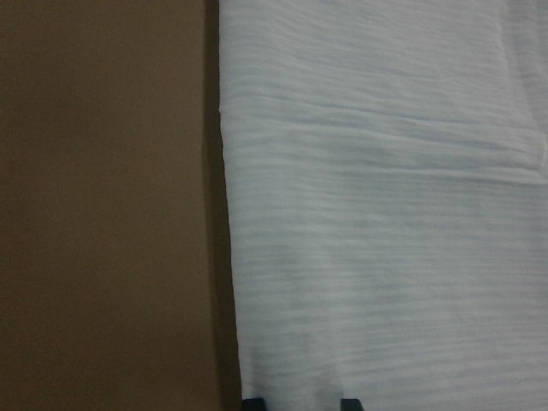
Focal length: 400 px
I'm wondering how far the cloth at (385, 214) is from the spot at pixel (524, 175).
Approximately 3.5 inches
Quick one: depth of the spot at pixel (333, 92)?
Approximately 7.9 inches
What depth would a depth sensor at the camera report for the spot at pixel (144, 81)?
Approximately 7.2 inches
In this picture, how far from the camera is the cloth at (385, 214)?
Approximately 7.6 inches
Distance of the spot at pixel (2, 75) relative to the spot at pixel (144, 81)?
Approximately 2.3 inches
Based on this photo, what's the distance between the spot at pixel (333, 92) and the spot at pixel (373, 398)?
Approximately 5.7 inches
